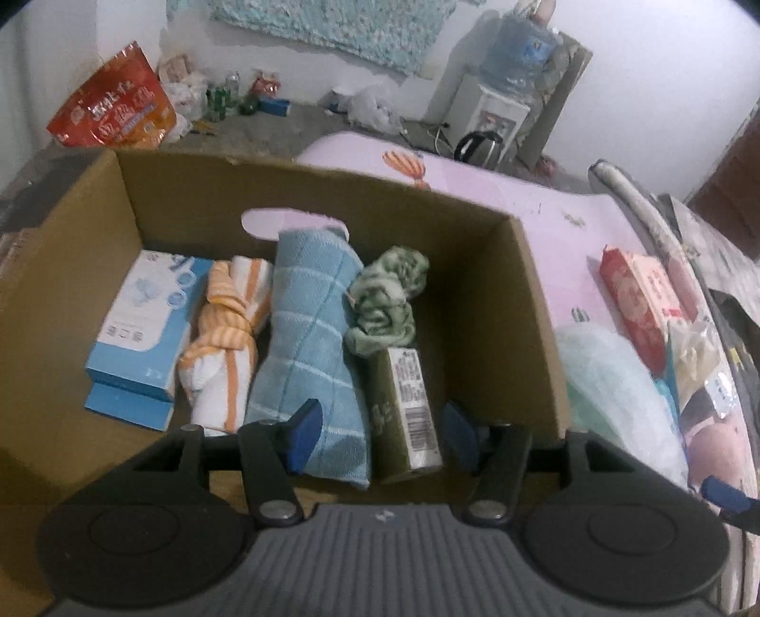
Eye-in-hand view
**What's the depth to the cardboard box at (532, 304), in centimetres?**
17.8

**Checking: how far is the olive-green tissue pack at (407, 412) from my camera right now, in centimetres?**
19.1

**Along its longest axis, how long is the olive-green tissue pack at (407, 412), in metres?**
0.075

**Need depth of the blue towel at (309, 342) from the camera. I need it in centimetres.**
20.2

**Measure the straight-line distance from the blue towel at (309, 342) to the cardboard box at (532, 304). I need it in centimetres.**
12.7

